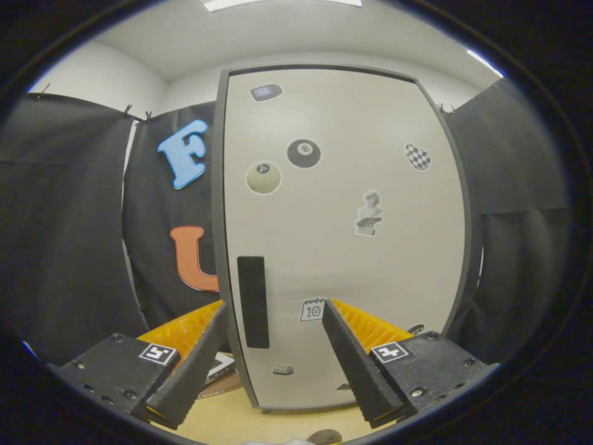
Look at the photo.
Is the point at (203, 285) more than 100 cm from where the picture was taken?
No
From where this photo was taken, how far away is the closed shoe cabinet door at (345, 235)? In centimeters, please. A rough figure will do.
Roughly 26 cm.
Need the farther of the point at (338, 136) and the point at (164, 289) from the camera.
It would be the point at (164, 289).
